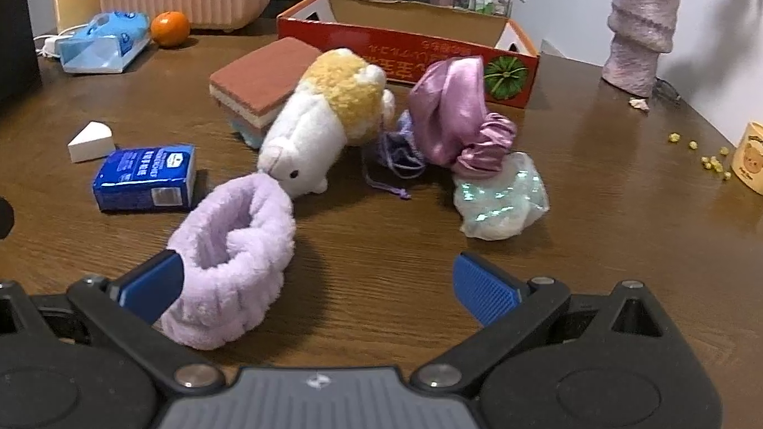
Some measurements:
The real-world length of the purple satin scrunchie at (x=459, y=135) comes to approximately 0.082 m.
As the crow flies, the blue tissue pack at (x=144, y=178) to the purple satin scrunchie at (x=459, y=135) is 0.221 m.
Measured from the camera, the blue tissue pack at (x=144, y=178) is 0.281 m away.
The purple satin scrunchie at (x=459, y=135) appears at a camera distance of 0.262 m.
